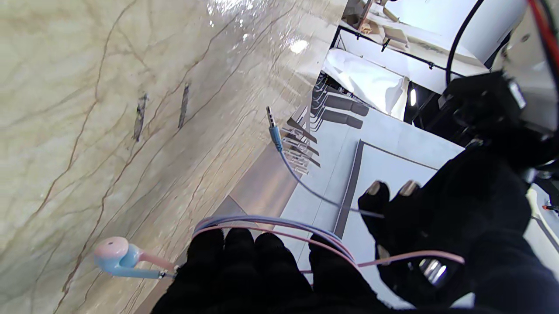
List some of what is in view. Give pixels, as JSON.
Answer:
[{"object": "jack plug", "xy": [273, 127]}]

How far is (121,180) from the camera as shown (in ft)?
0.68

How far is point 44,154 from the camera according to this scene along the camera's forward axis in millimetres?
136

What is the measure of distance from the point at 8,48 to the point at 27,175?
71 mm

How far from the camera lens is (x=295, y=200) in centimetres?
68.1

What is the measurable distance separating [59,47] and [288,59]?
0.42m

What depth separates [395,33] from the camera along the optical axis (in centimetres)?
217.5

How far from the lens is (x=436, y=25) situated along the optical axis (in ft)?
10.12

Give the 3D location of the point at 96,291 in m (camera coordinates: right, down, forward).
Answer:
(-0.194, 0.143, 0.250)

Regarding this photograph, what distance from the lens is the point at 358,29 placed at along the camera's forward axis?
77.47 inches

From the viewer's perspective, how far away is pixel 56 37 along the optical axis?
0.378 ft

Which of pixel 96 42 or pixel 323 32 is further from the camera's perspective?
pixel 323 32

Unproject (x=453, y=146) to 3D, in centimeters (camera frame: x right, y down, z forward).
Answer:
(89.0, -5.3, 121.2)

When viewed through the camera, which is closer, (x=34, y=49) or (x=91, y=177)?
(x=34, y=49)

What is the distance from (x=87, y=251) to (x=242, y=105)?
0.862ft

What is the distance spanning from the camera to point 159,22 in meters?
0.17

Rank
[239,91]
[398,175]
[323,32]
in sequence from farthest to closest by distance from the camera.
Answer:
1. [398,175]
2. [323,32]
3. [239,91]

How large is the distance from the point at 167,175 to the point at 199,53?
0.458 feet
